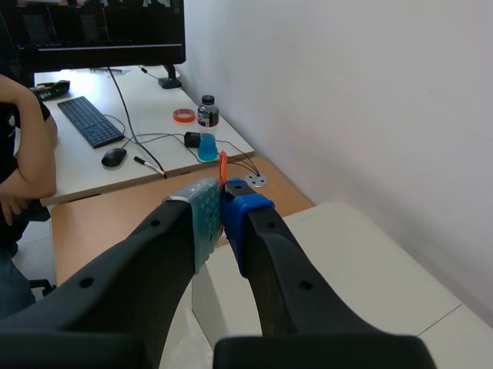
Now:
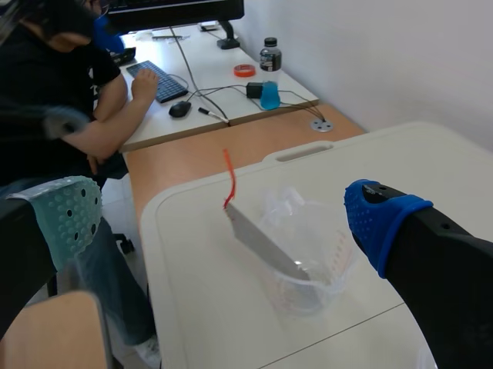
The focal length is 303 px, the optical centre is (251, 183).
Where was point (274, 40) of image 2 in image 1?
[212, 98]
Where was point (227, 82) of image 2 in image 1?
[165, 128]
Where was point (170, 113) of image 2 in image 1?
[103, 162]
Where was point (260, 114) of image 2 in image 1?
[197, 166]
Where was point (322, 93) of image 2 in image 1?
[258, 144]
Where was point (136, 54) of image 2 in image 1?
[70, 88]
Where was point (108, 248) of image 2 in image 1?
[25, 308]
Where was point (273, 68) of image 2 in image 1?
[210, 124]
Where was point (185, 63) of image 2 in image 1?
[122, 103]
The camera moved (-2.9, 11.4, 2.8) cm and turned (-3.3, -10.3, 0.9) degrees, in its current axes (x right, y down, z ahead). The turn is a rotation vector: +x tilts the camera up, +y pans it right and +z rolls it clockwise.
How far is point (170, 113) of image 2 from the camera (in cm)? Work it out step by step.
In image 1: (103, 162)
Lens distortion: small
With the camera's turn undone = (103, 162) rotated by (3.3, 10.3, -0.9) degrees = (165, 148)
Parallax in y = 148 - 113 = 35 px
Pixels from centre = 148 - 183 = -35 px
Depth = (focal length * move down - pixels from centre * move ahead) / parallax = (303 * 11.4 - (-35) * 2.8) / 35 = (3454.2 - (-98)) / 35 = 3552.2 / 35 = 101.5 cm
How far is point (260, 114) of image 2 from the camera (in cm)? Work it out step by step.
In image 1: (197, 166)
Lens distortion: small
With the camera's turn undone = (197, 166) rotated by (3.3, 10.3, -0.9) degrees = (252, 149)
Parallax in y = 149 - 114 = 35 px
Pixels from centre = 149 - 183 = -34 px
Depth = (focal length * move down - pixels from centre * move ahead) / parallax = (303 * 11.4 - (-34) * 2.8) / 35 = (3454.2 - (-95.2)) / 35 = 3549.4 / 35 = 101.4 cm
